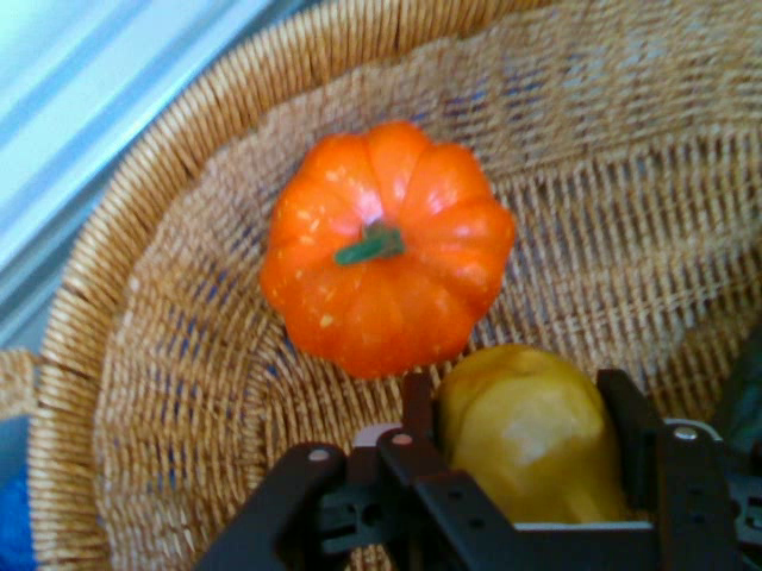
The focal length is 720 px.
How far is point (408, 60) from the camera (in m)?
0.234
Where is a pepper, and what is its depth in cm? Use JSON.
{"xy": [525, 422], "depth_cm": 15.3}
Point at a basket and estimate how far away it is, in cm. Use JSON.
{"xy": [607, 115], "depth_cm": 26.6}
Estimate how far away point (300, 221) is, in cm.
21.7
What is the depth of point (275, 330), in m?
0.264
